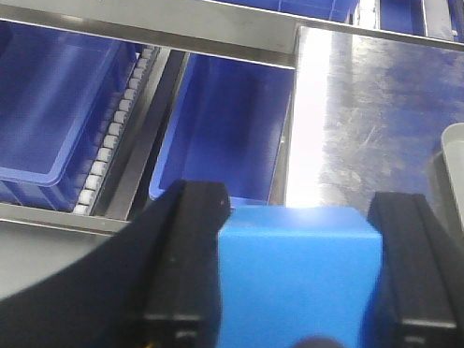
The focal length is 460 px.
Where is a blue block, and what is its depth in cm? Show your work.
Location: (299, 291)
Opposite edges: (221, 284), (374, 288)
Size in the image = √((374 − 221)² + (288 − 284)²) = 153 px
Real size ≈ 3.1 cm
Depth = focal length × real size / size in the image = 460 × 3.1 / 153 = 9.3 cm
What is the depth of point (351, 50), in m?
0.53
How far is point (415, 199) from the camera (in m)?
0.11
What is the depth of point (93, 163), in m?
1.08
